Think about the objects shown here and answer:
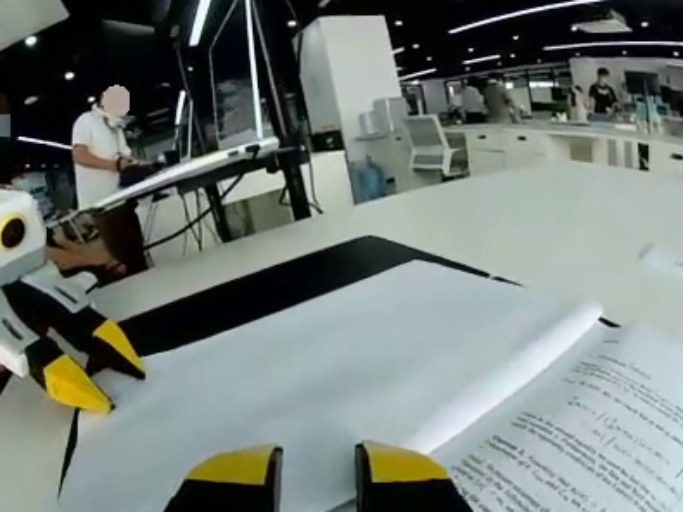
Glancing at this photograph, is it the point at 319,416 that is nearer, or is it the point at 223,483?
the point at 223,483

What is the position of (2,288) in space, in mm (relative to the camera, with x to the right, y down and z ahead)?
(-246, 16, 180)

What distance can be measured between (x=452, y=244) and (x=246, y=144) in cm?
29.9

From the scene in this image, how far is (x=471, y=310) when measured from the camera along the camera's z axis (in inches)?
8.66

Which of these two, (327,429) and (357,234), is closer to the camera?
(327,429)

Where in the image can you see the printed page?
(625, 455)

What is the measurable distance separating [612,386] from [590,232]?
27.5cm

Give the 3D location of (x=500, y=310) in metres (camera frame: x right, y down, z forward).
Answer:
(0.100, 0.032, 0.211)

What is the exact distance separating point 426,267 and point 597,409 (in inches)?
8.17

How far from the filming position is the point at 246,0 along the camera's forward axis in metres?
0.412

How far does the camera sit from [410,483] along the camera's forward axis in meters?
0.077

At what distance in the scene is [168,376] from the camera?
0.207m

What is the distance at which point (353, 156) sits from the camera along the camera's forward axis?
430.3cm

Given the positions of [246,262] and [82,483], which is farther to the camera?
[246,262]

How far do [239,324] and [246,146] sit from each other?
0.938 ft

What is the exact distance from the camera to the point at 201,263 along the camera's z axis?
0.457 meters

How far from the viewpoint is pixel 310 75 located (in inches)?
178.65

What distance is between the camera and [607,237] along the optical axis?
0.307 meters
